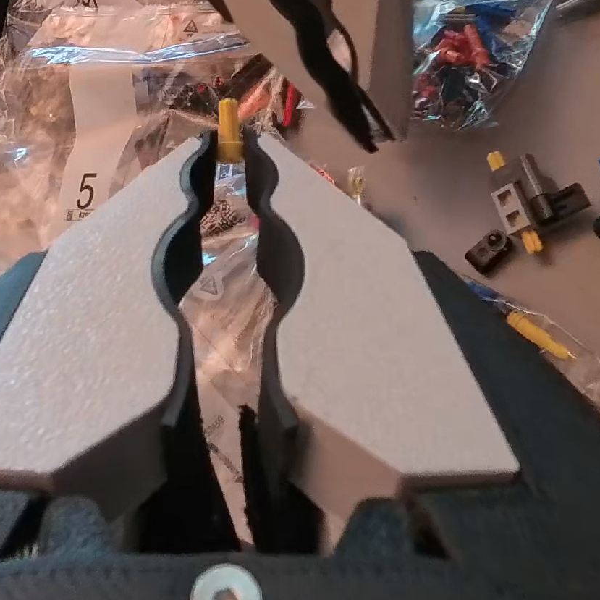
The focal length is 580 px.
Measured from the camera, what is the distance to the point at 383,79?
0.589 ft

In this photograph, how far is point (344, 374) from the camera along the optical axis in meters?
0.078

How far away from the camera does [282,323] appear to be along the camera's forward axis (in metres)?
0.084

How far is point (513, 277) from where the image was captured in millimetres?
212

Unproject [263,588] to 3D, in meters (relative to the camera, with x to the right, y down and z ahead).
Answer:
(-0.004, 0.024, 0.055)

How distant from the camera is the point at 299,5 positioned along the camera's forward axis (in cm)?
18.3

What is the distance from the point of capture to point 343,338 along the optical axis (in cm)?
8.3

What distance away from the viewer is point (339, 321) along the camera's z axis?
0.085 metres

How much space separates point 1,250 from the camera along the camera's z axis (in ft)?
1.045

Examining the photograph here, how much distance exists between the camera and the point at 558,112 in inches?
8.41
